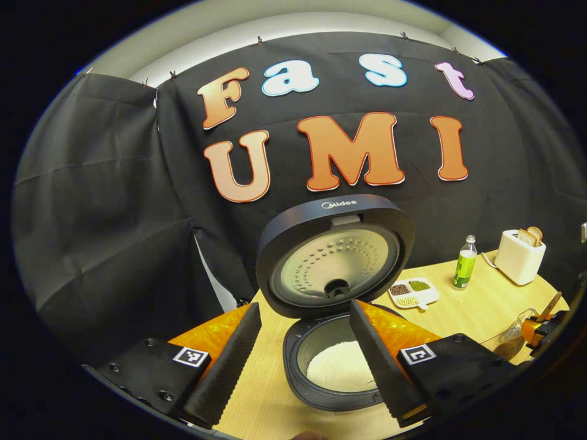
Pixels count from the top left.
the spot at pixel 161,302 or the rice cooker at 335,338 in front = the rice cooker at 335,338
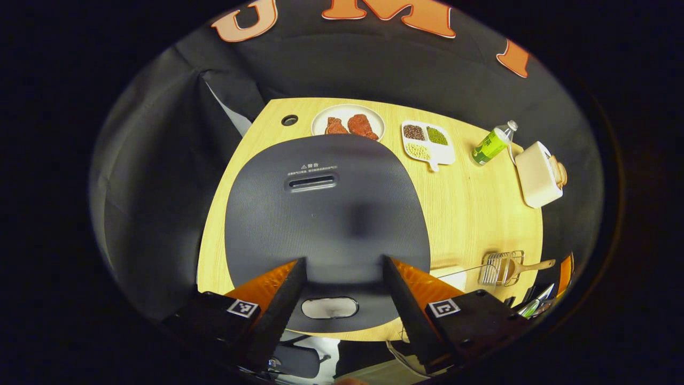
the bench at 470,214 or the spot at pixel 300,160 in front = the spot at pixel 300,160
